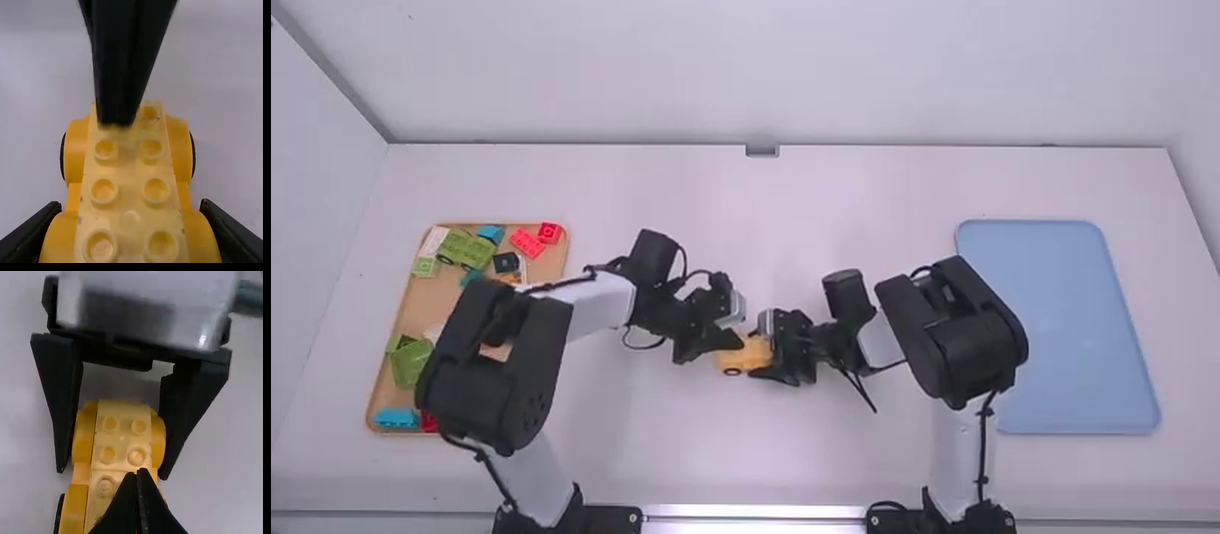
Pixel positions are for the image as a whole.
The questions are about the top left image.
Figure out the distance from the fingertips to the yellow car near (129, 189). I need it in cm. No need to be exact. 3
